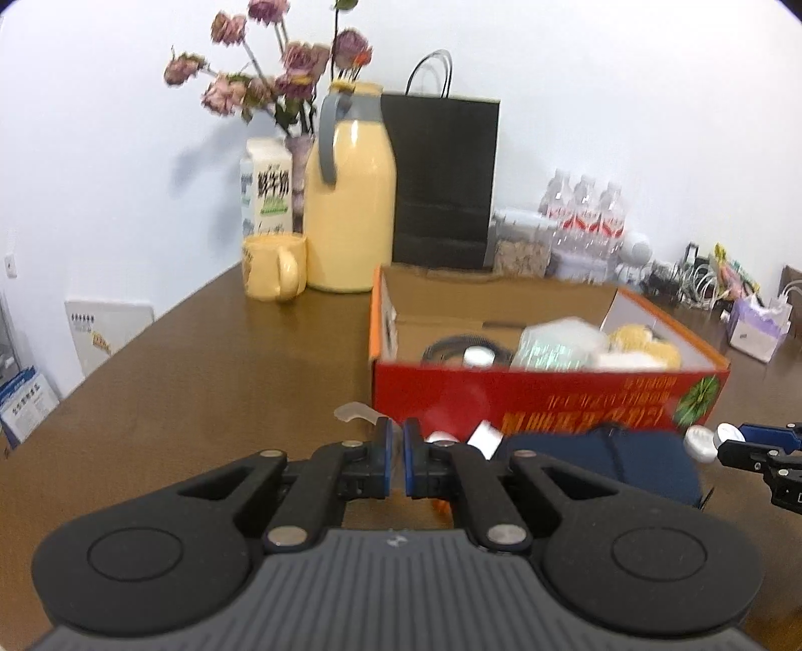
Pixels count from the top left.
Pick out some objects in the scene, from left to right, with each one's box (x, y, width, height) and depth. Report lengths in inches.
- milk carton: [241, 138, 52, 98], 21.6 in
- yellow mug: [243, 233, 64, 68], 18.8 in
- flower vase: [285, 133, 29, 100], 22.7 in
- yellow thermos jug: [303, 81, 93, 211], 19.5 in
- red cardboard box: [369, 265, 360, 175], 17.8 in
- black paper bag: [381, 93, 118, 176], 23.3 in
- clear plastic container: [493, 211, 61, 66], 24.9 in
- dark blue pouch: [494, 426, 207, 80], 7.2 in
- plastic water bottle: [538, 169, 32, 47], 27.3 in
- plastic water bottle: [546, 174, 26, 75], 27.0 in
- clear plastic container: [547, 248, 68, 36], 25.3 in
- plastic water bottle: [560, 175, 35, 78], 27.2 in
- plastic water bottle: [588, 182, 33, 72], 27.2 in
- plastic water bottle: [598, 182, 29, 73], 26.9 in

